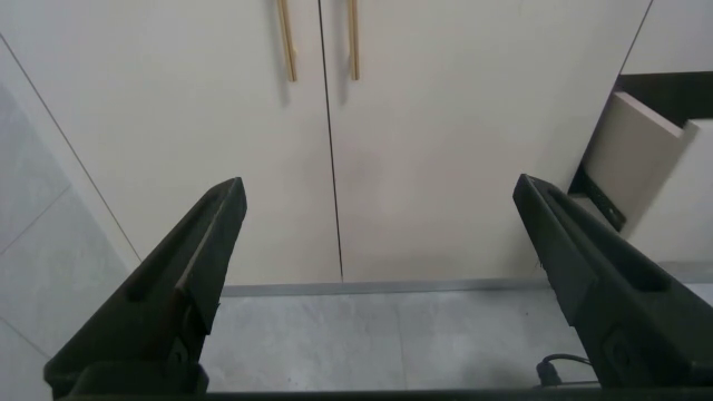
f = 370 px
> What's the z-distance of pixel 67,75 from the camera?
[A] 5 centimetres
[B] 48 centimetres
[C] 22 centimetres
[D] 10 centimetres
B
> Which sits further from the lens, pixel 221,370 or pixel 61,89?
[A] pixel 221,370
[B] pixel 61,89
A
> How far does the camera sit from pixel 488,20?
[A] 45 centimetres
[B] 21 centimetres
A
> Can you tell how far pixel 311,70 is from the camera?
[A] 30 centimetres
[B] 49 centimetres
B
